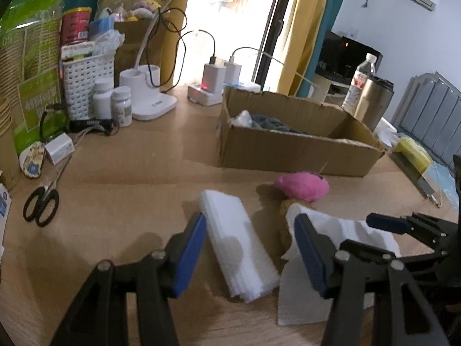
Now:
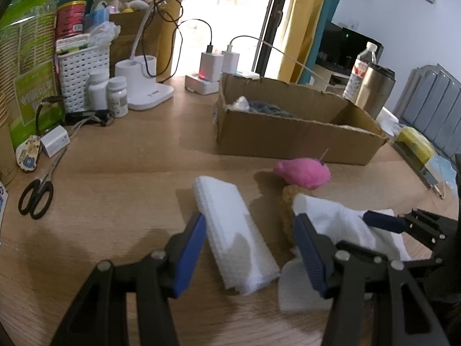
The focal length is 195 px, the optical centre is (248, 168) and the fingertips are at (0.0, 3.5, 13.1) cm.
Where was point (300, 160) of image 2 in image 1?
[299, 174]
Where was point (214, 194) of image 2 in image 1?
[218, 207]
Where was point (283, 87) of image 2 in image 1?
[283, 100]
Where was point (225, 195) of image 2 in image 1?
[228, 207]
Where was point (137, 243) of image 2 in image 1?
[141, 251]
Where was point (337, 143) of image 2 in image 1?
[336, 157]
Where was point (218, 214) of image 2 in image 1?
[222, 225]
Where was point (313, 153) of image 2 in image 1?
[313, 166]
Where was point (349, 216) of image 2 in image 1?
[347, 226]
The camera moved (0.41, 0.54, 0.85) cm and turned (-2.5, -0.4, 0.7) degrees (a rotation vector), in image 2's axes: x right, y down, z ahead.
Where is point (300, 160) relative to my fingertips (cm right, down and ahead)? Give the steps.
Same point in image 1: (299, 174)
Lens distortion: small
Without the rotation = (299, 174) rotated by (2.5, 0.4, -0.7) degrees = (300, 165)
Parallax in y = 165 - 160 = 5 px, too small to triangulate
Depth ≈ 19.9 cm
Right of the camera ≈ 5.5 cm
Down from the camera ≈ -0.9 cm
From the fingertips = (right, down, depth) - fingertips = (5.5, -0.9, 19.9) - (0.0, 3.5, 13.1) = (5.5, -4.4, 6.8) cm
Between the fingers? no
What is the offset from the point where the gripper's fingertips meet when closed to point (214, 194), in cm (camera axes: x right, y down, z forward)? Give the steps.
Same point in image 1: (218, 207)
Lens distortion: small
Without the rotation = (218, 207) rotated by (2.5, 0.4, -0.7) degrees = (220, 199)
Parallax in x = 220 - 214 = 6 px, too small to triangulate
Depth ≈ 16.0 cm
Right of the camera = (x - centre x) · depth / focal length = (214 - 248) · 16.0 / 195 = -2.8 cm
Down from the camera = (y - centre y) · depth / focal length = (194 - 168) · 16.0 / 195 = 2.1 cm
From the fingertips = (right, down, depth) - fingertips = (-2.8, 2.1, 16.0) - (0.0, 3.5, 13.1) = (-2.8, -1.4, 2.9) cm
Between the fingers? no
